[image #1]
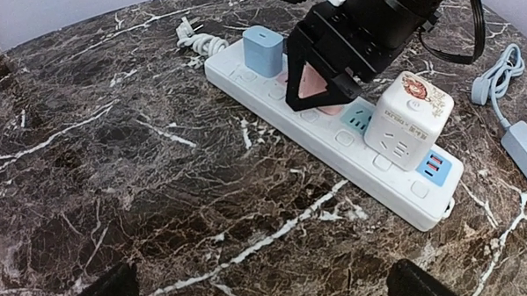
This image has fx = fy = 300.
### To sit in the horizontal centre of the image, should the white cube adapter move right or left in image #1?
left

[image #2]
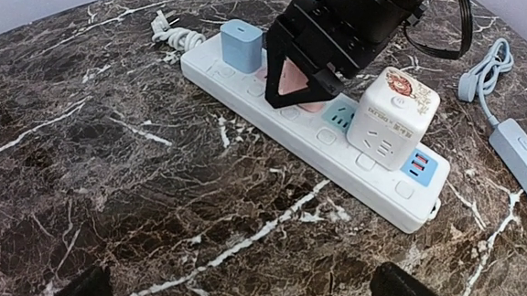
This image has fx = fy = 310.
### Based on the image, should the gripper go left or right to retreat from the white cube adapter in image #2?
left

